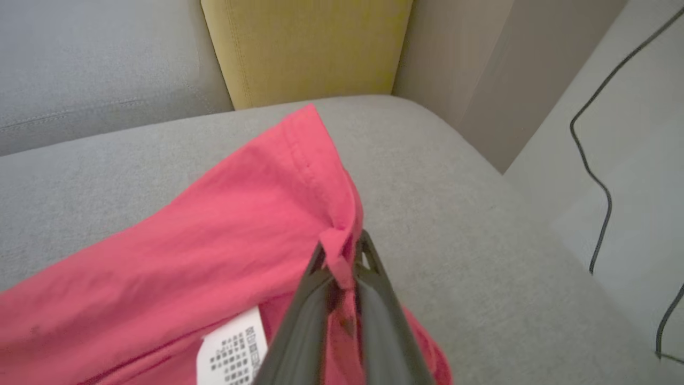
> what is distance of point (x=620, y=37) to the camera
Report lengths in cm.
37.6 cm
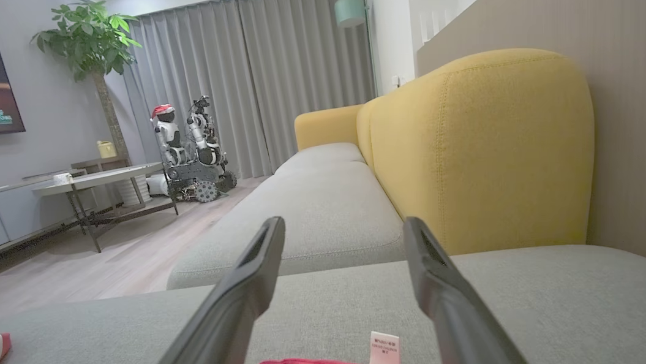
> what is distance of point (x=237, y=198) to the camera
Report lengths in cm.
285.6 cm
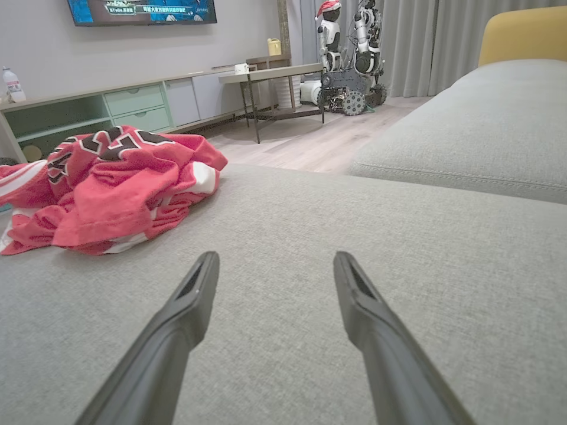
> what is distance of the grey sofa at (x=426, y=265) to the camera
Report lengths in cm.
19.5 cm
